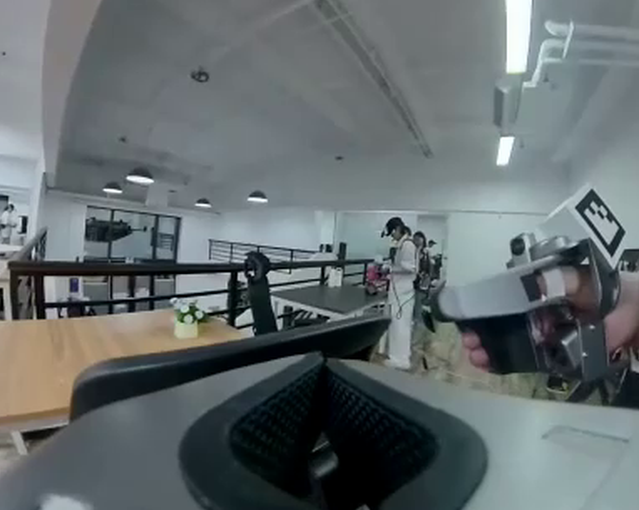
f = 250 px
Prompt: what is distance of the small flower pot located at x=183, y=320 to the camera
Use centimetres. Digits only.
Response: 106.4

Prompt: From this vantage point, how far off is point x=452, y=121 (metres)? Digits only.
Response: 3.557

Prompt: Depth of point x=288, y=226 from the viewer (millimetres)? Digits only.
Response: 5992

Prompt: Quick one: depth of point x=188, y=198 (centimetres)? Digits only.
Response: 619.7

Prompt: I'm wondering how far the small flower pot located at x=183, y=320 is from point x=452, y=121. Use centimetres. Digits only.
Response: 453.2

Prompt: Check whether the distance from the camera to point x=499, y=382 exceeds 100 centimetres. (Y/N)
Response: Y

